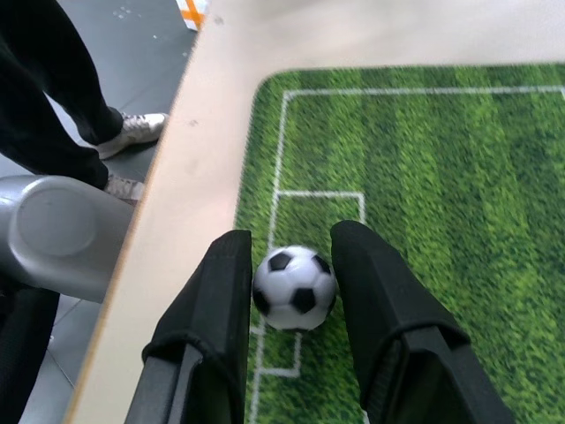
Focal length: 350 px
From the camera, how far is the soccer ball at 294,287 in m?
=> approximately 0.082 meters
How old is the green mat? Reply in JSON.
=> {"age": null, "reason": "can't tell from the photo"}
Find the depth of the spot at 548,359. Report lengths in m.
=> approximately 0.094 meters
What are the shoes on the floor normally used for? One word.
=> Walking
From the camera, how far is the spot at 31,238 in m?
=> approximately 0.267 meters
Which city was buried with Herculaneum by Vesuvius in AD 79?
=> Pompeii was buried along with Herculaneum when Vesuvius erupted in AD 79.
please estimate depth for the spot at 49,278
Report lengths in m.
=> approximately 0.284 meters
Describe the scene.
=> Two black gripper fingers are on either side of a small black and white ball, above a green mat with white lines like a sports field. The mat lies on a pale tabletop. To the left, a person's legs in dark trousers and light shoes are visible on a grey floor, near a rounded grey object.
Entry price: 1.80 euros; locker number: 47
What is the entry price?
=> The entry price is 1.80 euros.
